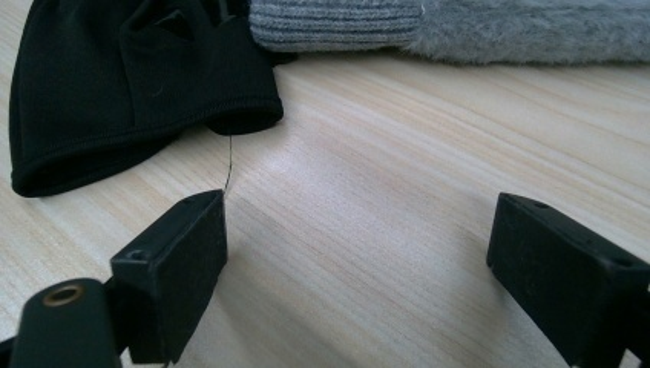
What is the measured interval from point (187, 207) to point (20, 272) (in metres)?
0.069

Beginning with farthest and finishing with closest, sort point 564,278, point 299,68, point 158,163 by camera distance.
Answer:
point 299,68 → point 158,163 → point 564,278

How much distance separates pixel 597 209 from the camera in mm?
109

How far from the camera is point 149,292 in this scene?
0.056 meters

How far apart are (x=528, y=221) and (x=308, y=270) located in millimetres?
59

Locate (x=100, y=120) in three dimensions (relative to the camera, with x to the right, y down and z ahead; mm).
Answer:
(-76, -21, 112)

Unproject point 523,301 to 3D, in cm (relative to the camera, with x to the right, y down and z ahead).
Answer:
(4.5, 2.7, 7.5)

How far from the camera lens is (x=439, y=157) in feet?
0.394

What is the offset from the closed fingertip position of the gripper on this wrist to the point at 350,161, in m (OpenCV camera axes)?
(0.000, -0.014, 0.007)

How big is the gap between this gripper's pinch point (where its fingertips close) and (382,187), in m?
0.012

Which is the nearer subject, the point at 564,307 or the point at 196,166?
the point at 564,307

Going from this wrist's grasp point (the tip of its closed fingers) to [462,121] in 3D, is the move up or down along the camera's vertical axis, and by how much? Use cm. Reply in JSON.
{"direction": "up", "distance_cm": 3.0}

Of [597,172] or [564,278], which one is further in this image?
[597,172]

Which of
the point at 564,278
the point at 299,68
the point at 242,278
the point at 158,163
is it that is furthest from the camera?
the point at 299,68

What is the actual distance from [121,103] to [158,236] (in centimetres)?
7.6

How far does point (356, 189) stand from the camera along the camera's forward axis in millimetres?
114

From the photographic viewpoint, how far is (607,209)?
10.9 centimetres

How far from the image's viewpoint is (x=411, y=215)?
0.109 m

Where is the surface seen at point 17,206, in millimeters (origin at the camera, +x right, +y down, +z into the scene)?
(-103, 8, 111)

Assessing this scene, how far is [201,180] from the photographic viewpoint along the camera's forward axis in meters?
0.115

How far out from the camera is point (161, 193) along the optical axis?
0.113 meters

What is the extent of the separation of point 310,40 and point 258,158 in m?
0.048

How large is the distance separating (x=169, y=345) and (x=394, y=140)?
0.313 ft

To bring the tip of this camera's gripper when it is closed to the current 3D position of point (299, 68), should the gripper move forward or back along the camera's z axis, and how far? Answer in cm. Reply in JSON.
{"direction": "forward", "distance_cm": 3.0}

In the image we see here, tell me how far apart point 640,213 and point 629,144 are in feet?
0.096

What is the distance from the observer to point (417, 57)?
145 millimetres

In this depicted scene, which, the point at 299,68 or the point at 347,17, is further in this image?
the point at 299,68
